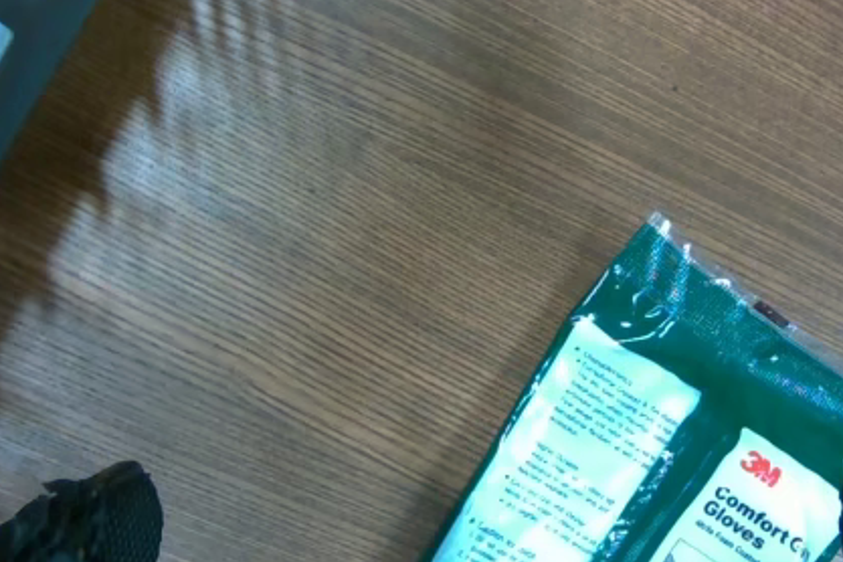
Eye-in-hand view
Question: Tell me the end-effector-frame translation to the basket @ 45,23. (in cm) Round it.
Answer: 13 centimetres to the left; 5 centimetres up; 13 centimetres forward

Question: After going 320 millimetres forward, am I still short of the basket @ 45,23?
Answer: no

